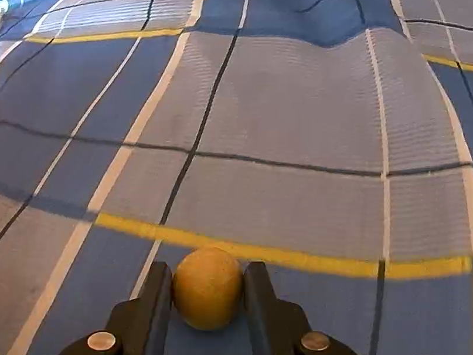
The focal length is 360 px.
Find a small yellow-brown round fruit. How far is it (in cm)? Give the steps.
Position in the image: (207, 287)
Endpoints: (208, 247), (208, 331)
Apparent span = 331 − 247 = 84 px
Actual span ≈ 2.9 cm
Distance from the camera = focal length × actual span / apparent span = 360 × 2.9 / 84 = 12.4 cm
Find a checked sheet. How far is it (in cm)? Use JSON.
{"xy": [332, 148], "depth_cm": 16.8}
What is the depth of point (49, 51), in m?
0.279
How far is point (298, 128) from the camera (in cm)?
18.1
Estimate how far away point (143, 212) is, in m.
0.163
